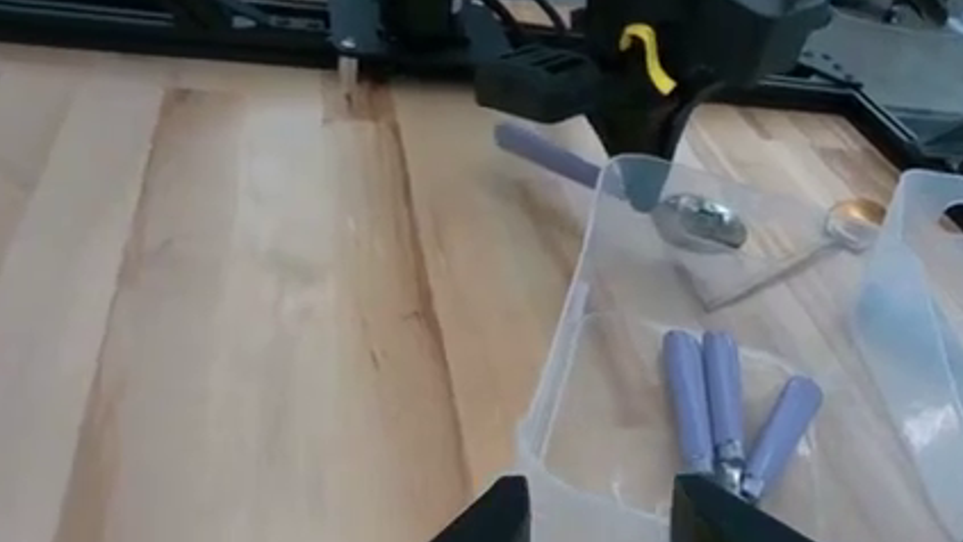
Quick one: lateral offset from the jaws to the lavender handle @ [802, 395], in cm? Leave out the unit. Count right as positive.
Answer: +11.1
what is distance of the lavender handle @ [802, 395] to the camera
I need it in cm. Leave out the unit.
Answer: 34.5
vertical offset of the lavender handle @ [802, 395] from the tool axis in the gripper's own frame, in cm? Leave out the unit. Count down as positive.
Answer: +7.5
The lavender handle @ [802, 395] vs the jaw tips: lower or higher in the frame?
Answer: higher
